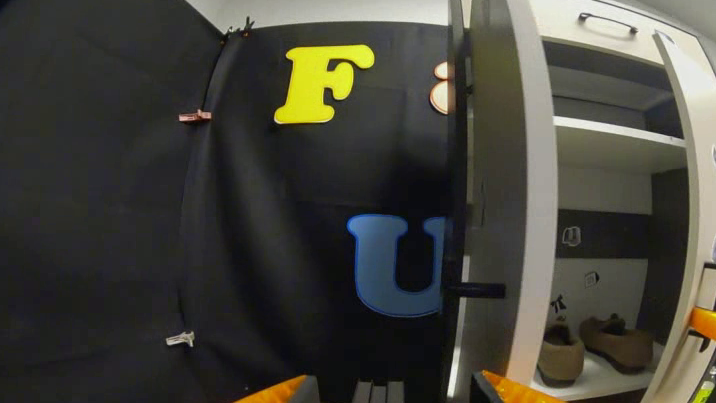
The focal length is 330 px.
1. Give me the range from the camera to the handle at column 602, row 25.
35.1 cm.
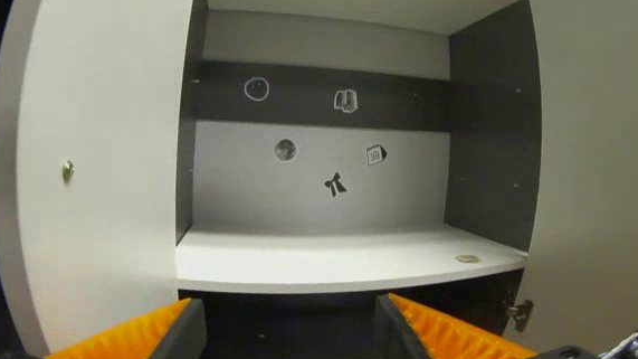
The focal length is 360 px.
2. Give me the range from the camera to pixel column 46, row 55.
9.7 cm.
